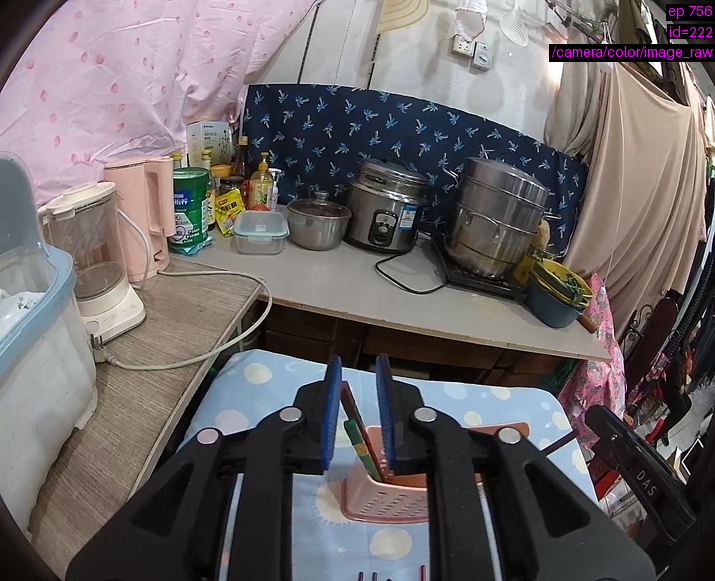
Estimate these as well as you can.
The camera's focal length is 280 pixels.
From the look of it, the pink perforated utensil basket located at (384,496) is 0.192 m from the camera.
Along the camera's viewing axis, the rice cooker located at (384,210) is 0.747 m out.
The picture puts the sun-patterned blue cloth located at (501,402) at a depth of 0.441 m.
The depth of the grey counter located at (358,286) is 0.643 m.
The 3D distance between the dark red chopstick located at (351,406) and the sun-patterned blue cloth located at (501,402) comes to 0.426 m.
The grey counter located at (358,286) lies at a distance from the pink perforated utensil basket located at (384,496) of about 0.490 m.
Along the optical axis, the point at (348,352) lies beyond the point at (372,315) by 0.199 m.
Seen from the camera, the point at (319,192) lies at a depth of 0.735 m.
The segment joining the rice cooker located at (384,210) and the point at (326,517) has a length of 0.714 m.
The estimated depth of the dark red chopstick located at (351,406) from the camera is 0.151 m.
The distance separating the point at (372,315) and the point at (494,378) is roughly 0.560 m.
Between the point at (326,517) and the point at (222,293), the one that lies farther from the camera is the point at (222,293).
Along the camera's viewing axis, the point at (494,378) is 0.813 m out.
